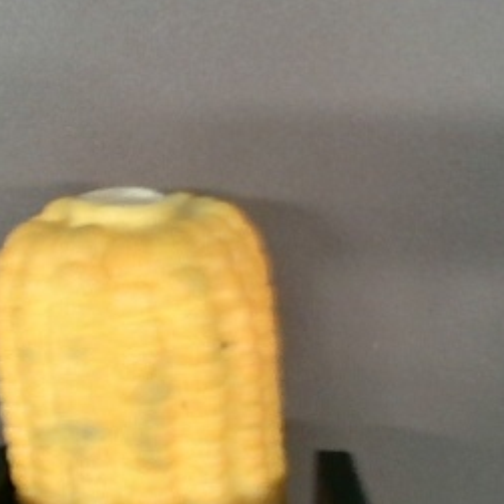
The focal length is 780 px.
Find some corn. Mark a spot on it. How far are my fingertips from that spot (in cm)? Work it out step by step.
Where the fingertips would meet: pixel (174, 488), depth ≈ 16.4 cm
Corn: pixel (133, 334), depth ≈ 11.6 cm
Ahead = object depth − fingertip depth = 11.6 − 16.4 = -4.8 cm
Right of the fingertips ≈ -0.3 cm
Down from the fingertips ≈ -4.1 cm
Straight-line distance = √(ahead² + right² + down²) = √((-4.8)² + (-0.3)² + (-4.1)²) = 6.3 cm
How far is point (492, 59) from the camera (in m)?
0.148
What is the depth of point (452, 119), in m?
0.151
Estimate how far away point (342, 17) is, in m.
0.148
